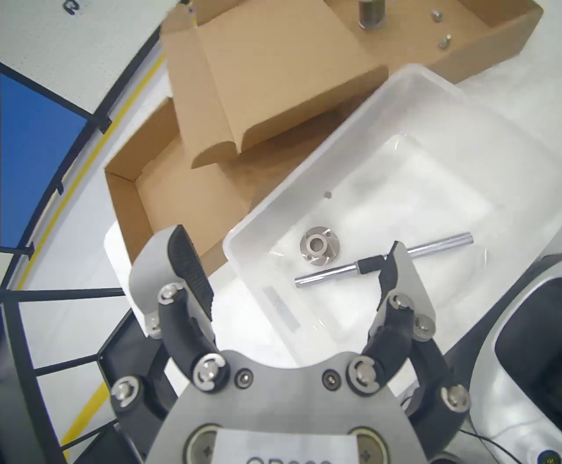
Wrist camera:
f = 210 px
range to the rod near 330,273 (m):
0.29
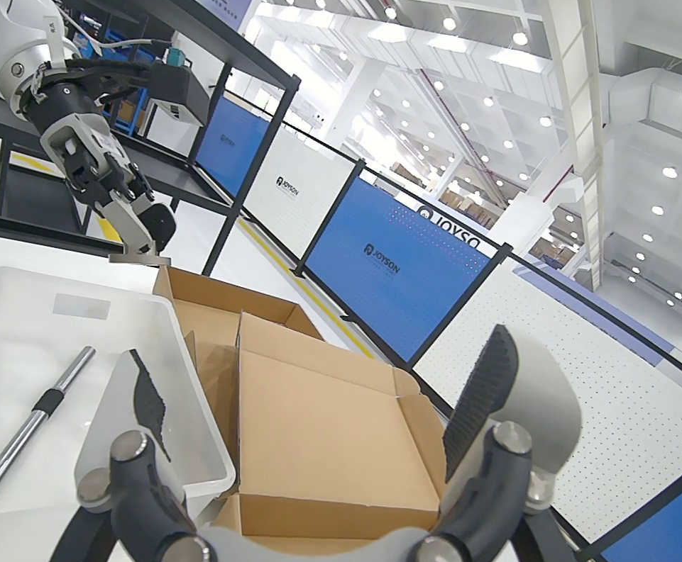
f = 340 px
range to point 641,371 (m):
1.62
